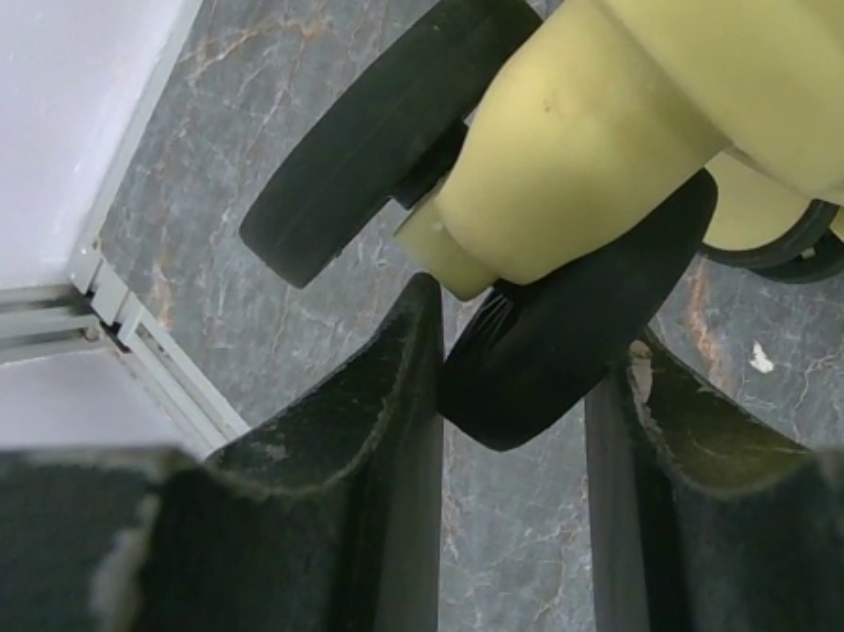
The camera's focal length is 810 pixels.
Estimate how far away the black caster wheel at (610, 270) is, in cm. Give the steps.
Physical span ≈ 4.8 cm
Edges: (457, 424), (707, 174)
Apparent span = sqrt((707 - 457)^2 + (424 - 174)^2) = 354 px
Depth = focal length * physical span / apparent span = 810 * 4.8 / 354 = 11.0 cm
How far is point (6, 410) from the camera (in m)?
0.426
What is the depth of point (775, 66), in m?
0.080
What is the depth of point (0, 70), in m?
0.387
